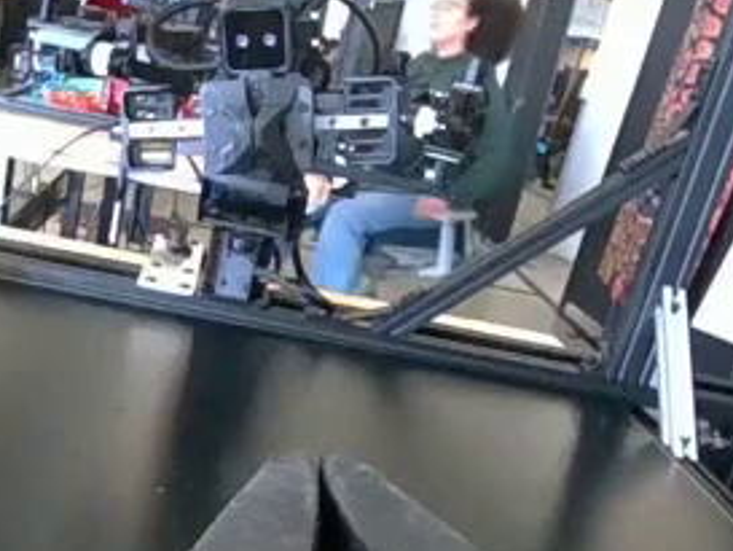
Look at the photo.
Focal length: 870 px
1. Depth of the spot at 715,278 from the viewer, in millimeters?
3278 millimeters.
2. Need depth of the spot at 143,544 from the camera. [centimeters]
40.1 centimeters.
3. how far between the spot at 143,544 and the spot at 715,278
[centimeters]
316.8 centimeters.
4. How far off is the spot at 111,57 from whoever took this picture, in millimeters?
1704 millimeters.
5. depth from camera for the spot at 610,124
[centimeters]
421.1 centimeters.
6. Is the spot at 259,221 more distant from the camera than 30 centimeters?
Yes.
